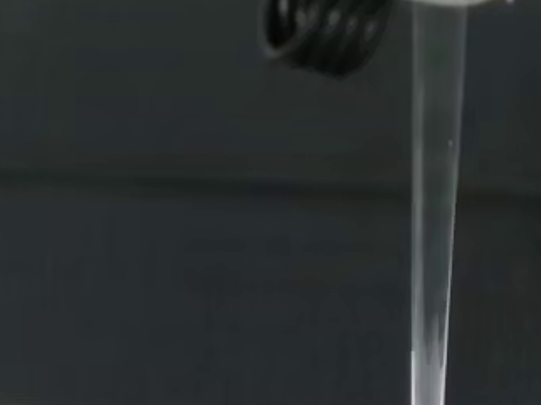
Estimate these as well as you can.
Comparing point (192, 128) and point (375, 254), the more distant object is point (192, 128).
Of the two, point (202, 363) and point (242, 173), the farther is point (242, 173).
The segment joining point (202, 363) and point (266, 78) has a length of twenty-one centimetres.
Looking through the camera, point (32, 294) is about fifty centimetres away.
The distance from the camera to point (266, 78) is sixty-one centimetres.
